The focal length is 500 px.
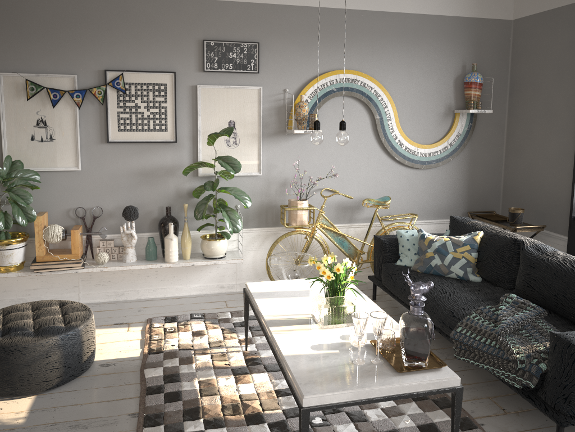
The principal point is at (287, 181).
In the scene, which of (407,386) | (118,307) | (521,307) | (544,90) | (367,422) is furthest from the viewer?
(544,90)

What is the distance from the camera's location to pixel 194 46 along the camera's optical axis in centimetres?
431

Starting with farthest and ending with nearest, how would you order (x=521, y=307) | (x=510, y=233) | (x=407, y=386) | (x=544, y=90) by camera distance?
(x=544, y=90)
(x=510, y=233)
(x=521, y=307)
(x=407, y=386)

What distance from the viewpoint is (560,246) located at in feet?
14.7

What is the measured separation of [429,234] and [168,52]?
269 centimetres

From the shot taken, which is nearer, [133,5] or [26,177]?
[26,177]

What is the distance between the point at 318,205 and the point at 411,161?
3.40 ft

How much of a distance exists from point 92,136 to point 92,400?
7.17 ft

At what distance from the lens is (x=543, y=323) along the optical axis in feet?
9.34

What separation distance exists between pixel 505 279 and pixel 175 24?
3327mm

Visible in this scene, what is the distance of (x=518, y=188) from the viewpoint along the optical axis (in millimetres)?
5007

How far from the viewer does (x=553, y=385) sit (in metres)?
2.40

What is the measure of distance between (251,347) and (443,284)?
146cm

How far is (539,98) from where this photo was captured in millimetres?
4707

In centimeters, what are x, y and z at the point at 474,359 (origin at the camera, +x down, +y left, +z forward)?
(101, -106, 283)

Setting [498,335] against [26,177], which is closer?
[498,335]

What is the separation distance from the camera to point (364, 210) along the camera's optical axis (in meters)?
4.90

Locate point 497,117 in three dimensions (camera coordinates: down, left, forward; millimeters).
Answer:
(-662, -2173, 5133)

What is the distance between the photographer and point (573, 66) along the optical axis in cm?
431

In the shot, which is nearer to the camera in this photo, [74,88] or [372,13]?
[74,88]

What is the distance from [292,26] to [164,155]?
5.36ft

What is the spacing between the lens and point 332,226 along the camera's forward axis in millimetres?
4627

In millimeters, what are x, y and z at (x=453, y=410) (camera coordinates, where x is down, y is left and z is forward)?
(997, -726, 2168)
